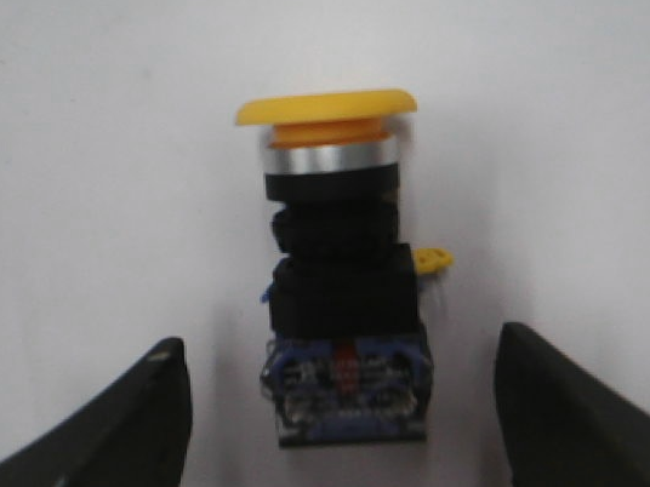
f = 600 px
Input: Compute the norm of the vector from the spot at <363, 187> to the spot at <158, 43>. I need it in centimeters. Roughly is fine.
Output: ~7 cm
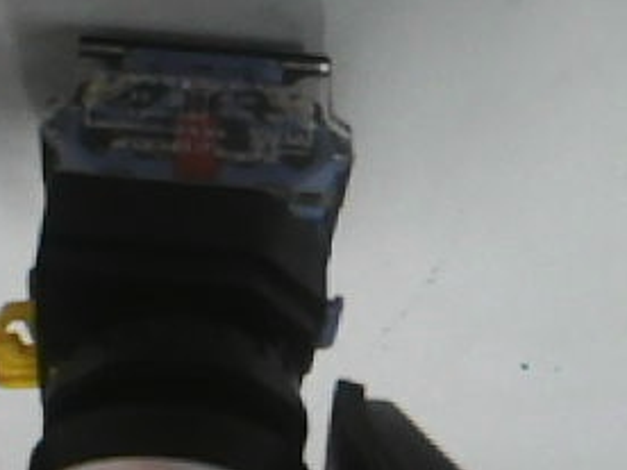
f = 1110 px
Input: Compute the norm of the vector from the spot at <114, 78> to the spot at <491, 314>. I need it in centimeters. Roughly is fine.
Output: ~7 cm
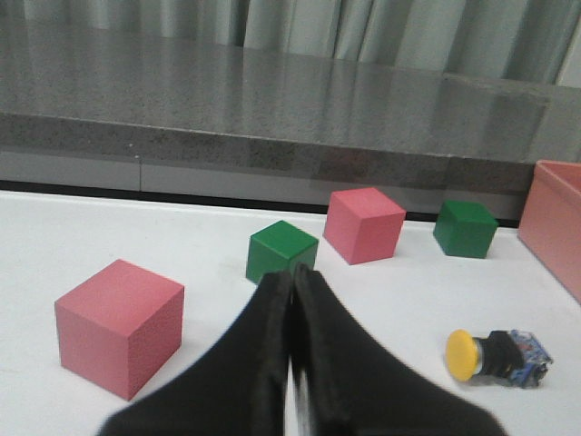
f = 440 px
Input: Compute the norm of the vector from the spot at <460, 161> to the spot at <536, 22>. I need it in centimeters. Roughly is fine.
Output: ~81 cm
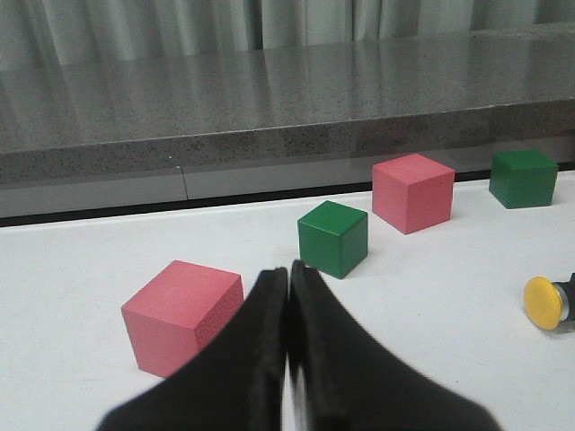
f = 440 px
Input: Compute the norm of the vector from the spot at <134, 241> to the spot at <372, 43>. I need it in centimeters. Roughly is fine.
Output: ~76 cm
